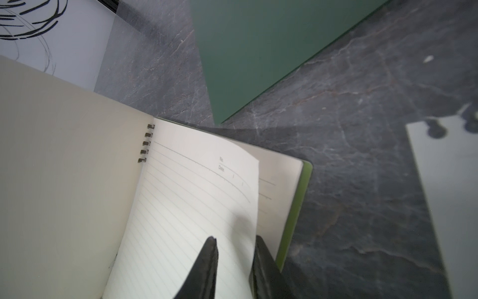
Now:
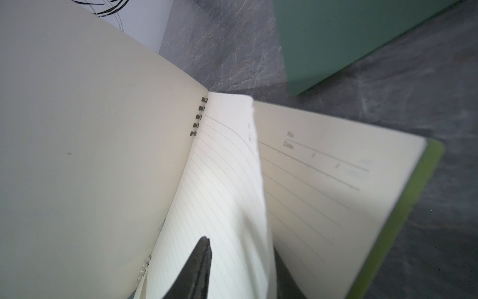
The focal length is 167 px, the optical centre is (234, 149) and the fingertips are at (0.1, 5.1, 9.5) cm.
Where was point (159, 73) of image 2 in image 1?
[99, 109]
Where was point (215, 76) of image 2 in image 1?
[158, 106]
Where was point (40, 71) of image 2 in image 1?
out of view
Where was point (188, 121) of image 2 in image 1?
[134, 149]
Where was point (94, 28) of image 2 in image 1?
[30, 79]
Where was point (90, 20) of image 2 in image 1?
[26, 72]
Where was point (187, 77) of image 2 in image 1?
[130, 109]
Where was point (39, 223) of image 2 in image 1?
out of view
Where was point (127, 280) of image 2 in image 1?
out of view
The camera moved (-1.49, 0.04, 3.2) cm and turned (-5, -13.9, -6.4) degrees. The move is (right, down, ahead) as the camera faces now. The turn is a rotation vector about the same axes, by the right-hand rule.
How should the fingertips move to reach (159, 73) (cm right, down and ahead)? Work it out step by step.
In image 1: (99, 109)
Lens distortion: small, but non-square pixels can throw off triangulation
Estimated depth: about 14.1 cm
Right of the camera: about -6.3 cm
Down from the camera: about -6.0 cm
From the fingertips = (right, down, depth) - fingertips = (-6.3, -6.0, 14.1) - (0.1, 5.1, 9.5) = (-6.4, -11.1, 4.6) cm
Would closing now pinch that exact spot? no
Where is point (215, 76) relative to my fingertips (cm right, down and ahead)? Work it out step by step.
In image 1: (158, 106)
Lens distortion: small, but non-square pixels can throw off triangulation
Estimated depth: about 19.5 cm
Right of the camera: about -2.1 cm
Down from the camera: about -7.9 cm
From the fingertips = (right, down, depth) - fingertips = (-2.1, -7.9, 19.5) - (0.1, 5.1, 9.5) = (-2.2, -13.0, 10.0) cm
Would closing now pinch that exact spot? no
